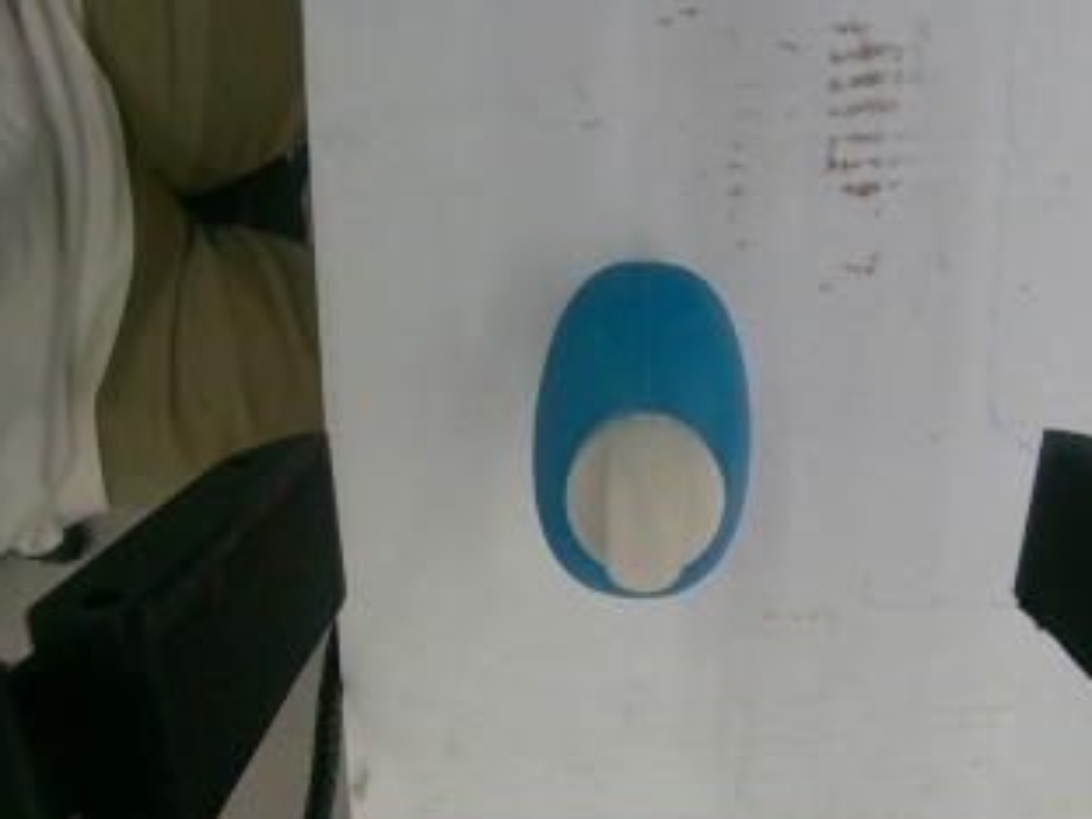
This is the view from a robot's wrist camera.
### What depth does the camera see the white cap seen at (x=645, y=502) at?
It's about 150mm away.

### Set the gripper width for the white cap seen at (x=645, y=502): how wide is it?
Roughly 33mm.

